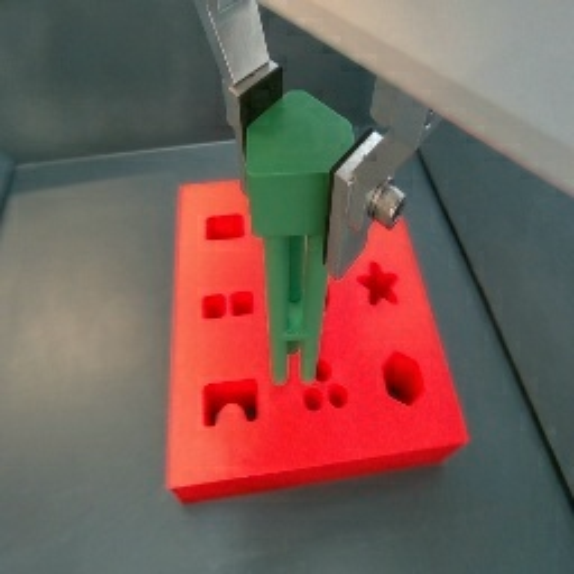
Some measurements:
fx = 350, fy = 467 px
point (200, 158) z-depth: 464 millimeters
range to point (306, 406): 290 millimeters
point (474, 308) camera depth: 381 millimeters
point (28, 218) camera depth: 409 millimeters
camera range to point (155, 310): 364 millimeters
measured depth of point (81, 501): 285 millimeters
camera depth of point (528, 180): 350 millimeters
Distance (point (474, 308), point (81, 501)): 404 millimeters
